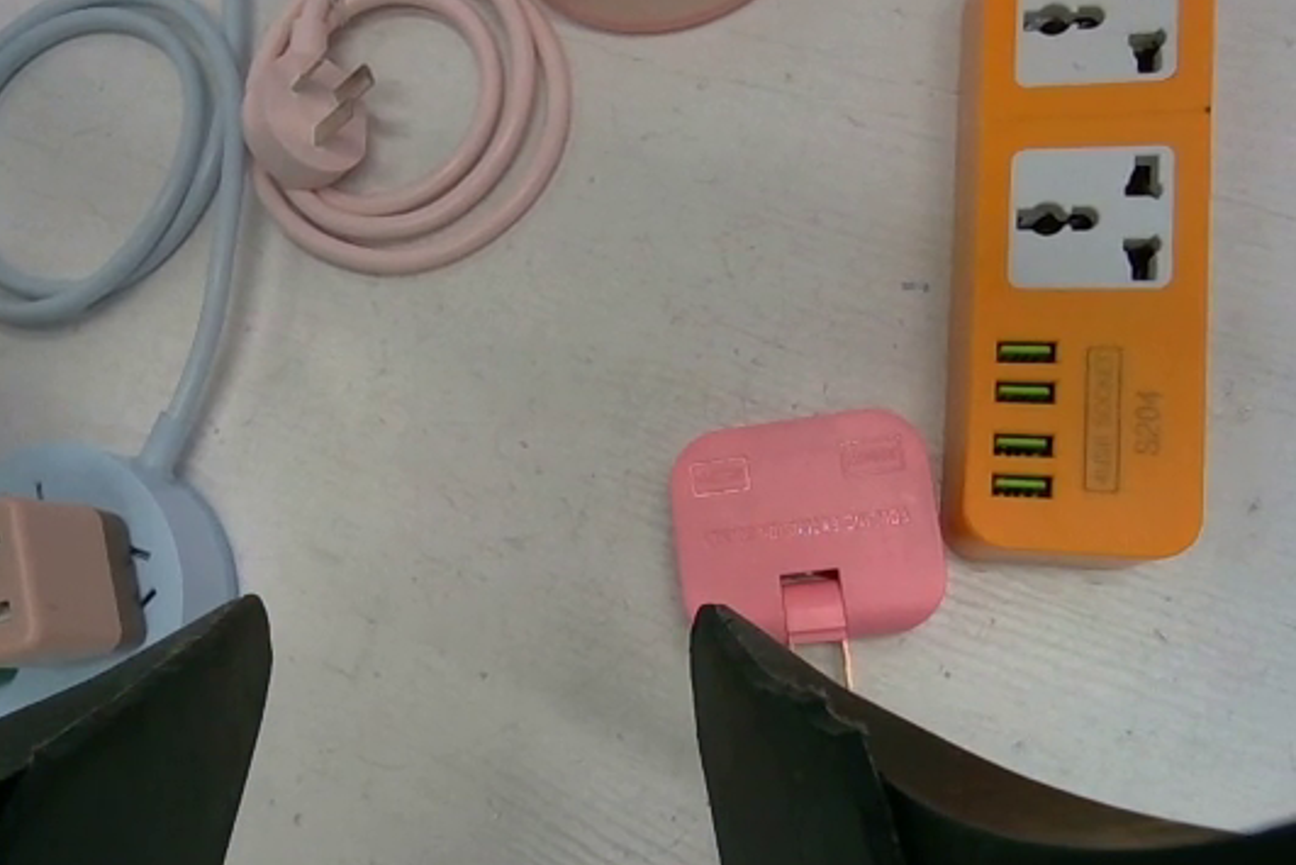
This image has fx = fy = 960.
Q: Which is it in the photo: is the orange power strip to the left or to the right of the pink adapter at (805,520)?
A: right
Q: Quick check: is the pink adapter more than 8 cm wide?
A: no
